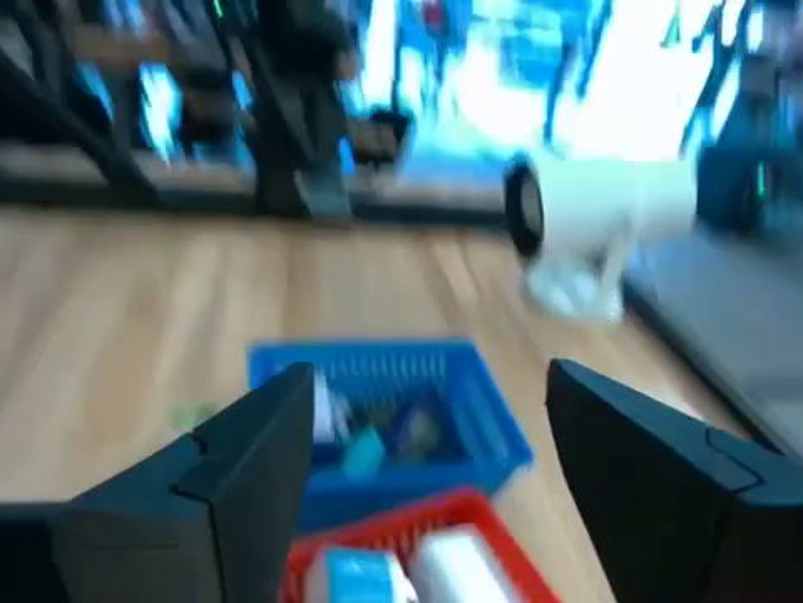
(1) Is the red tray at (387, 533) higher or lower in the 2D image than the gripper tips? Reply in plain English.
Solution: In the 2D image, the red tray at (387, 533) appears lower than the gripper tips.
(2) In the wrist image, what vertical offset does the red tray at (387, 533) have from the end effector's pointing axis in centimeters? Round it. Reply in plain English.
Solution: Relative to where the jaws point in the wrist view, the red tray at (387, 533) is 14 centimetres down.
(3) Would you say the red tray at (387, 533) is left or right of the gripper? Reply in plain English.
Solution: Relative to the gripper, the red tray at (387, 533) is on the left.
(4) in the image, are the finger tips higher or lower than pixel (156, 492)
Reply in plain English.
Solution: In the image, the finger tips appear higher than pixel (156, 492).
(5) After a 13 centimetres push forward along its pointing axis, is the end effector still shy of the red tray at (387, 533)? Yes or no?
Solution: no
